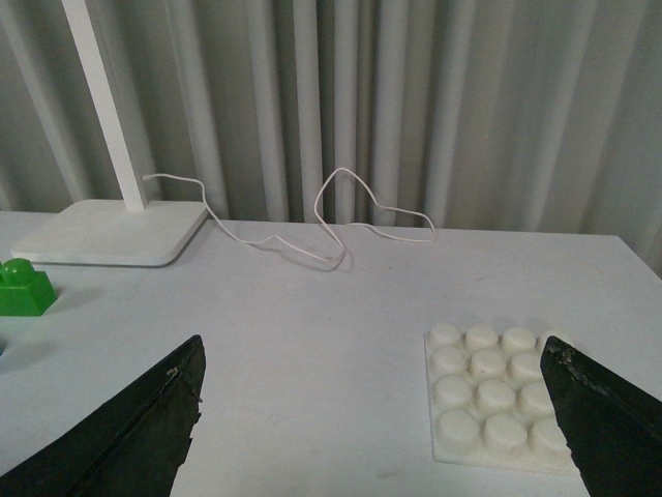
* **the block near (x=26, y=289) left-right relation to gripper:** left
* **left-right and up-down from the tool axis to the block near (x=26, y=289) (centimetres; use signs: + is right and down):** -30.7, 16.0
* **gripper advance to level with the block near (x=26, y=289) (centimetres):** 25.0
